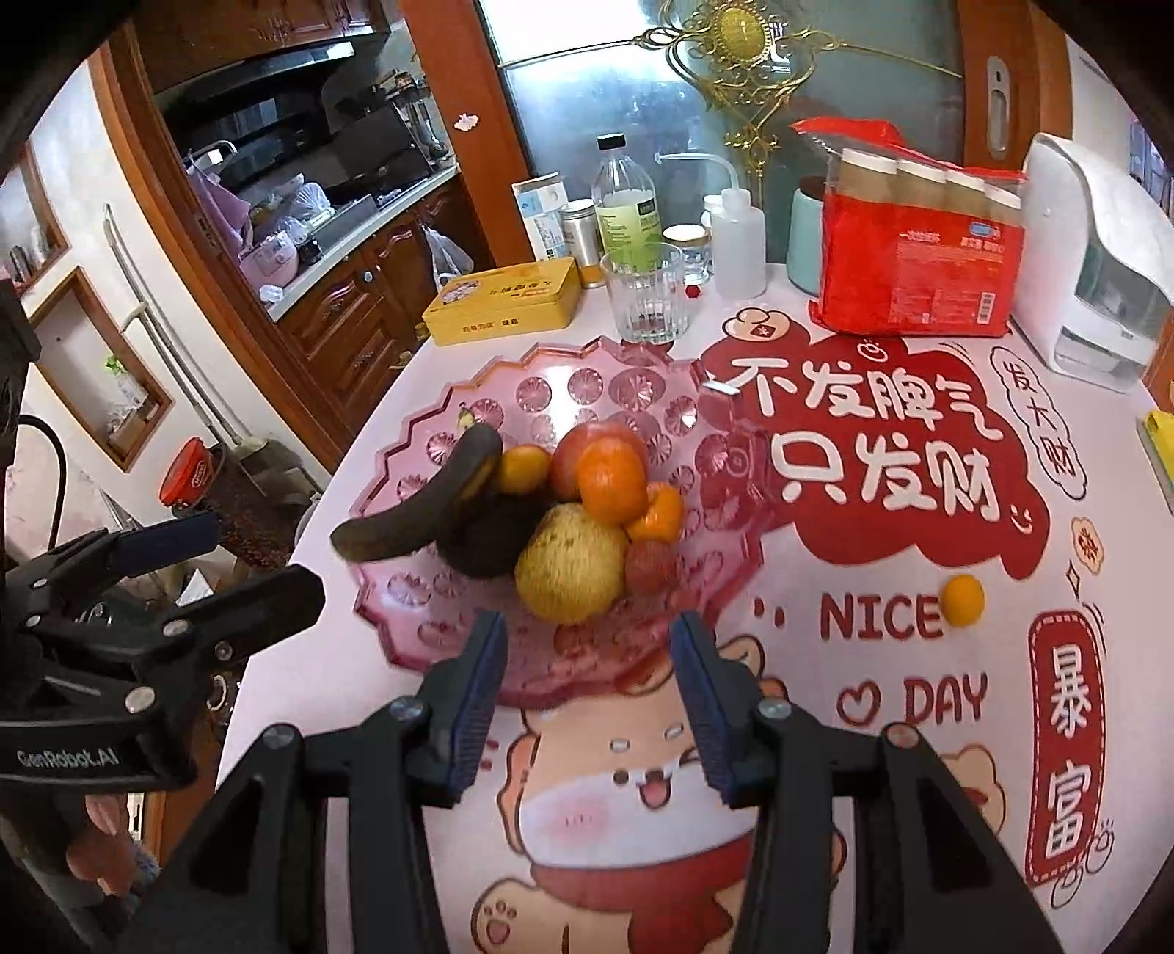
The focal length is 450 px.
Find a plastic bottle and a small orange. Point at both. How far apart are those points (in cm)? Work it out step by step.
Plastic bottle: pixel (739, 230), depth: about 39.5 cm
Small orange: pixel (609, 472), depth: about 23.7 cm
Offset in the image plane: about 31.6 cm
Depth offset = 39.5 - 23.7 = 15.8 cm
Distance = sqrt(offset in the image plane^2 + depth offset^2) = sqrt(31.6^2 + 15.8^2) = 35.3 cm
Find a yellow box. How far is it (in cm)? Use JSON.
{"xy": [536, 296], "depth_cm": 45.6}
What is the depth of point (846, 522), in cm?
28.1
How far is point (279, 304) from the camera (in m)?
0.905
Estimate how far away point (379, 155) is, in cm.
137.3
